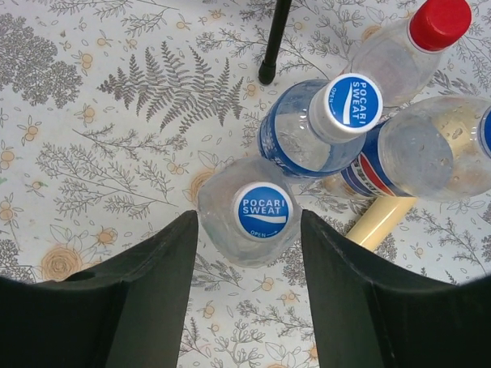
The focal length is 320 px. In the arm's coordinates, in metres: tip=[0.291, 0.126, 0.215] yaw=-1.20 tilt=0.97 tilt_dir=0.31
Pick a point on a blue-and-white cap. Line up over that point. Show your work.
Blue-and-white cap: pixel (263, 206)
Spot straight below the gripper: (248, 217)
Error right in the image ≈ 0.007 m
Error up in the image ≈ 0.005 m
Image right, in the arm's axes = (cos(yaw), sin(yaw)) = (cos(-1.20), sin(-1.20)) = (0.362, -0.932)
Image up, in the arm's axes = (-sin(yaw), cos(yaw)) = (0.932, 0.362)
Move = error right × image right + error up × image up = 0.007 × (0.362, -0.932) + 0.005 × (0.932, 0.362) = (0.007, -0.005) m
Goal = tip + move = (0.291, 0.126) + (0.007, -0.005) = (0.298, 0.121) m
Distance to move = √(0.007² + (-0.005)²) = 0.009 m
Lined up already (within 0.02 m)? 0.009 < 0.02, so yes
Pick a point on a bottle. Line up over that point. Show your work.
Bottle: pixel (443, 149)
Spot straight below the gripper: (248, 217)
Error right in the image ≈ 0.103 m
Error up in the image ≈ 0.035 m
Image right, in the arm's axes = (cos(yaw), sin(yaw)) = (cos(-1.20), sin(-1.20)) = (0.362, -0.932)
Image up, in the arm's axes = (-sin(yaw), cos(yaw)) = (0.932, 0.362)
Move = error right × image right + error up × image up = 0.103 × (0.362, -0.932) + 0.035 × (0.932, 0.362) = (0.070, -0.083) m
Goal = tip + move = (0.291, 0.126) + (0.070, -0.083) = (0.361, 0.043) m
Distance to move = √(0.070² + (-0.083)²) = 0.109 m
Lined up already (within 0.02 m)? 0.109 ≥ 0.02, so no
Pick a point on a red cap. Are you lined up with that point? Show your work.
Red cap: pixel (441, 21)
Spot straight below the gripper: (248, 217)
Error right in the image ≈ 0.120 m
Error up in the image ≈ 0.118 m
Image right, in the arm's axes = (cos(yaw), sin(yaw)) = (cos(-1.20), sin(-1.20)) = (0.362, -0.932)
Image up, in the arm's axes = (-sin(yaw), cos(yaw)) = (0.932, 0.362)
Move = error right × image right + error up × image up = 0.120 × (0.362, -0.932) + 0.118 × (0.932, 0.362) = (0.153, -0.069) m
Goal = tip + move = (0.291, 0.126) + (0.153, -0.069) = (0.444, 0.057) m
Distance to move = √(0.153² + (-0.069)²) = 0.168 m
Lined up (within 0.02 m)? 0.168 ≥ 0.02, so no
